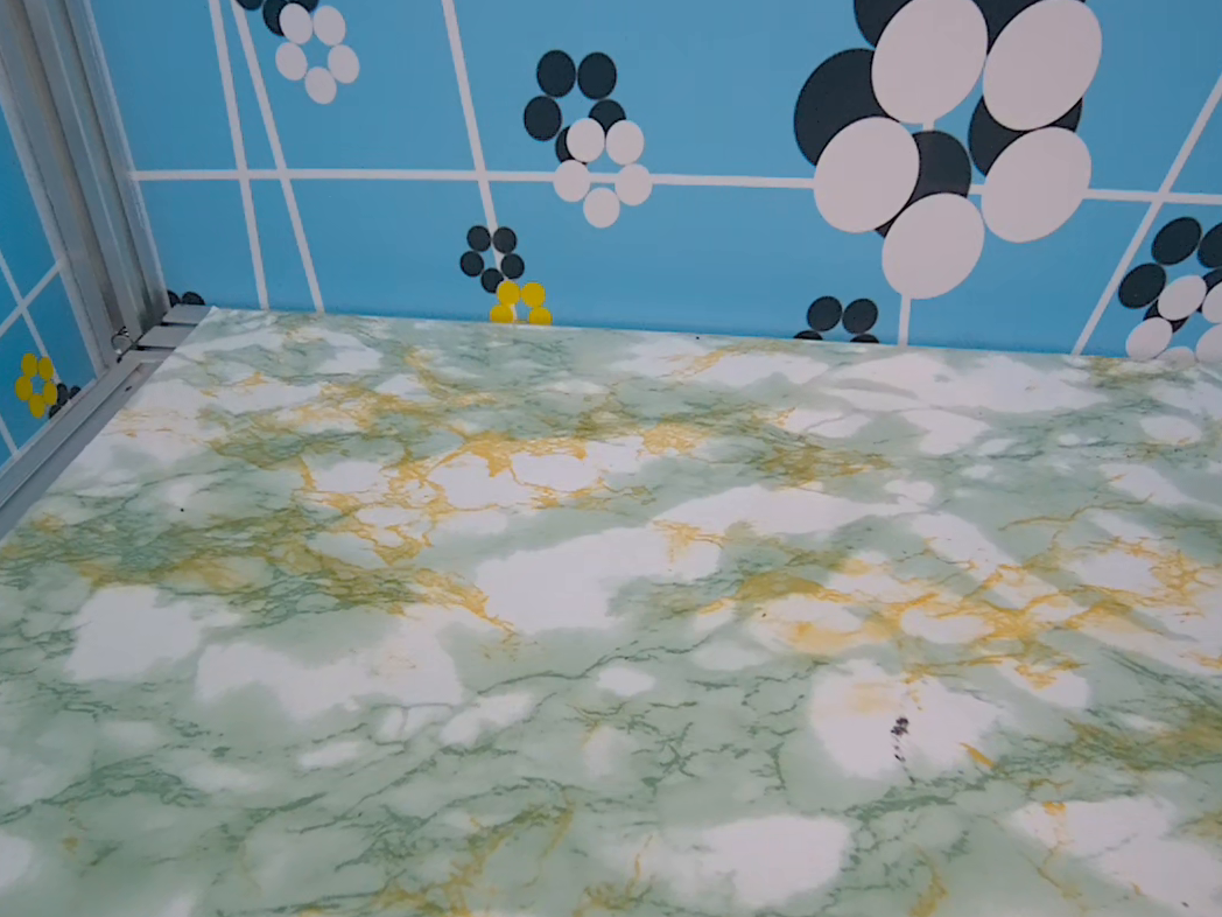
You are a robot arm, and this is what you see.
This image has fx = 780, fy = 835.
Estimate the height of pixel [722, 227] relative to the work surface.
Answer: around 4.0 cm
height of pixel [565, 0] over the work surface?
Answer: around 14.2 cm
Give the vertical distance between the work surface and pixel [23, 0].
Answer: around 13.8 cm
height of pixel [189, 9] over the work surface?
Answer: around 13.4 cm
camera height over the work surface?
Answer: around 19.4 cm
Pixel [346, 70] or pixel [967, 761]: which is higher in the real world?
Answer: pixel [346, 70]
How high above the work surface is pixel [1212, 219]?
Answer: around 5.5 cm
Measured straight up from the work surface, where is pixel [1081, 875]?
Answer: around 0.0 cm
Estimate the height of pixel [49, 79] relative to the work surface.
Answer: around 10.7 cm
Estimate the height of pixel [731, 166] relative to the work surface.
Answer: around 7.1 cm
